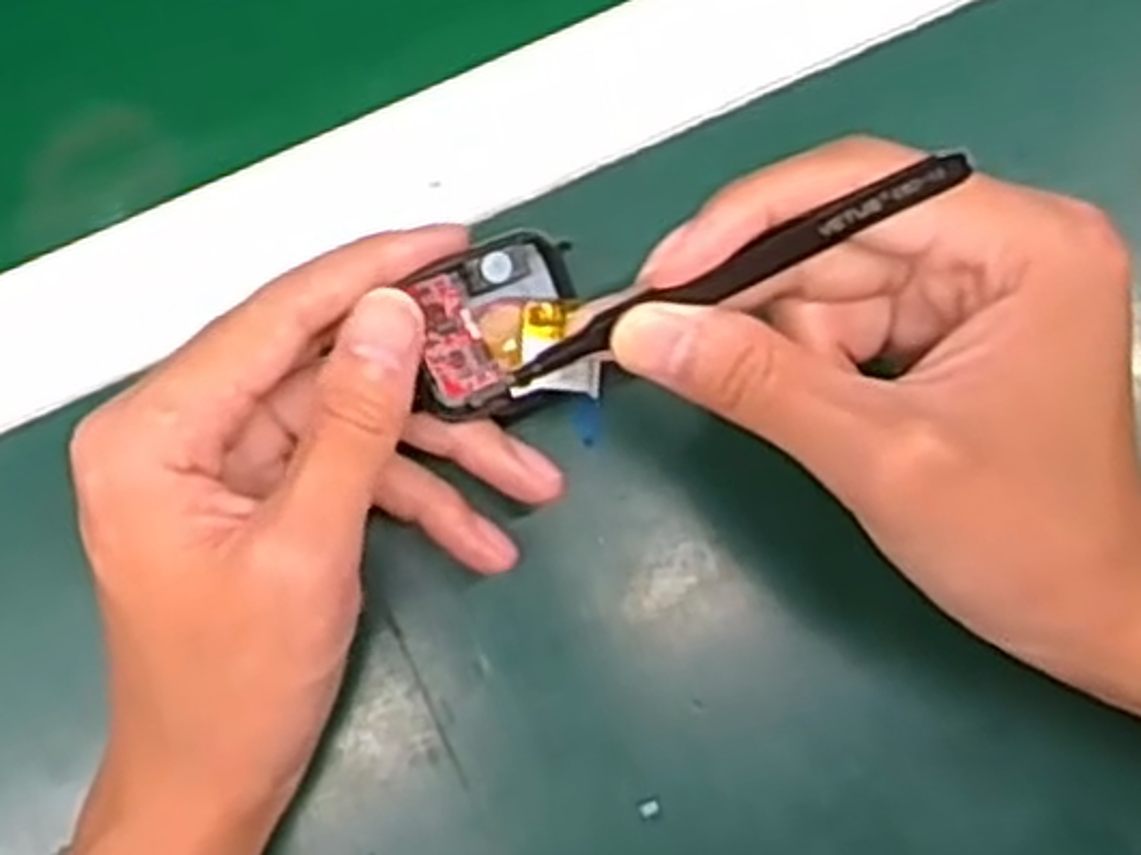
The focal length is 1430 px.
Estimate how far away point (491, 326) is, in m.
0.33
